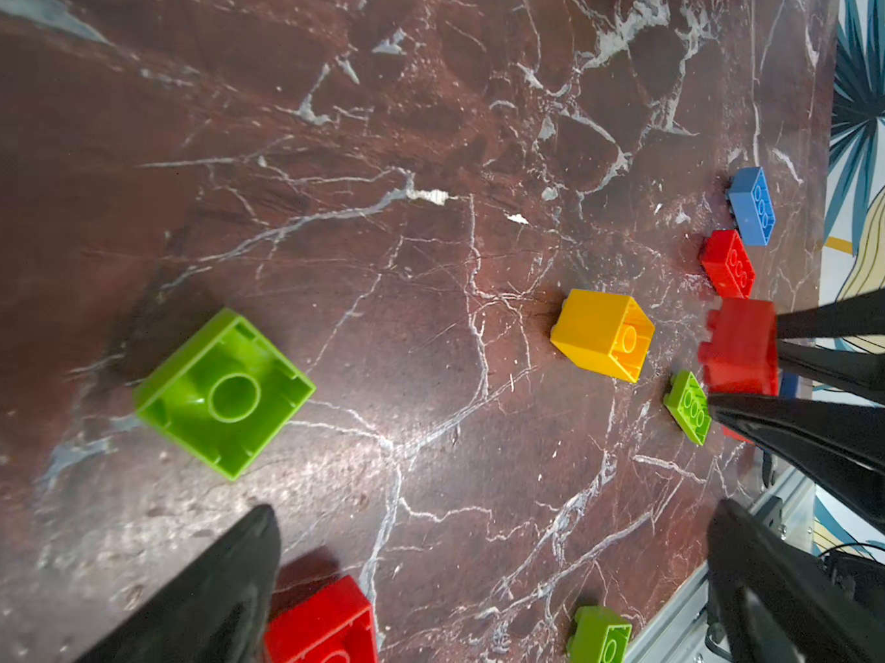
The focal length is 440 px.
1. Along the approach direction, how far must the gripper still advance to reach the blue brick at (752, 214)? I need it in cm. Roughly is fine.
Approx. 31 centimeters.
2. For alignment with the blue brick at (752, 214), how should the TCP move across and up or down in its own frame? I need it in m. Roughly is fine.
It's 0.23 meters right and 0.05 meters down in the gripper's frame.
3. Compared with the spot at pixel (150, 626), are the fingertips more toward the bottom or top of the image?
The fingertips are nearer the top of the image than the spot at pixel (150, 626).
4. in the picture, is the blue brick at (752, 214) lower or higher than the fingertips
The blue brick at (752, 214) is higher in the picture.
